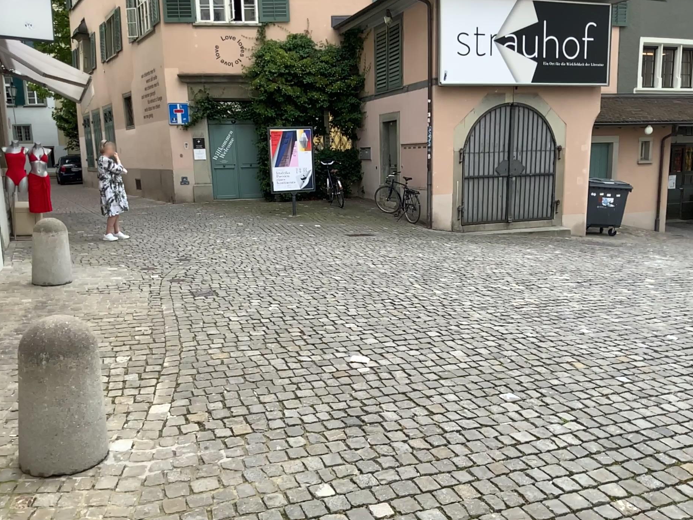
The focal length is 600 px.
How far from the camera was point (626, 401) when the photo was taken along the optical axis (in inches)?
146

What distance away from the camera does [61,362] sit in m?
2.63

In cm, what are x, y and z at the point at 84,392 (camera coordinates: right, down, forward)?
(-119, 60, 270)

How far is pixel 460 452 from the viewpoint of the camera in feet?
9.87

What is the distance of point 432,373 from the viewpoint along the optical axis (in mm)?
4088

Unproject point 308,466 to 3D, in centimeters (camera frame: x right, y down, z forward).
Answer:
(-18, 97, 281)

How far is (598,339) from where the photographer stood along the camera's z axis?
498 cm

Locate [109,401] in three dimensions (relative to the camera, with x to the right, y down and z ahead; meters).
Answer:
(-1.38, 0.82, 3.45)

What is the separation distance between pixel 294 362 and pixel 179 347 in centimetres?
90

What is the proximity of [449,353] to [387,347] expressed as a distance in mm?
469

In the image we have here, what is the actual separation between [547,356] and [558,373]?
1.19 feet

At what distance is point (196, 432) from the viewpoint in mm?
3122

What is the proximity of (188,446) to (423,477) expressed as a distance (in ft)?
3.84

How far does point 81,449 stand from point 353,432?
1331mm

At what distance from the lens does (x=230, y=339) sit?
15.3 feet

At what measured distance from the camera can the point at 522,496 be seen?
2639 millimetres

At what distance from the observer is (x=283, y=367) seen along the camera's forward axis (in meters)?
4.09

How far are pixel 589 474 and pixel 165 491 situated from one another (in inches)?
76.8
